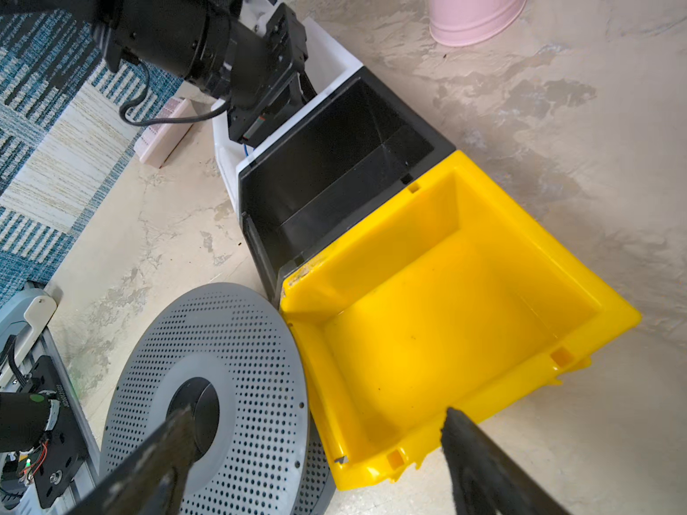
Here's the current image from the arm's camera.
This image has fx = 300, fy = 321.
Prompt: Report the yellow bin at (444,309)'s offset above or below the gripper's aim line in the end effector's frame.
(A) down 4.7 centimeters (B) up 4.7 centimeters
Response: A

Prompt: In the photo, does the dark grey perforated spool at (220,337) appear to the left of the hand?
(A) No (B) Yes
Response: B

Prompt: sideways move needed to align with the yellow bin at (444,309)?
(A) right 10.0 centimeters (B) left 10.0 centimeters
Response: A

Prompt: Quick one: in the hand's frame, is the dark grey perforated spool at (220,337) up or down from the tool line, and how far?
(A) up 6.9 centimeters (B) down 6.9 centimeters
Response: B

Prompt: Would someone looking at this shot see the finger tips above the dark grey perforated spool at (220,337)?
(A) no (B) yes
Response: A

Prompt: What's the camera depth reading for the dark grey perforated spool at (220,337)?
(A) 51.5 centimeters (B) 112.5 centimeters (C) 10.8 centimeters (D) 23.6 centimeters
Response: D

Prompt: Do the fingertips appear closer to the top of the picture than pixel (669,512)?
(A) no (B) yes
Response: B

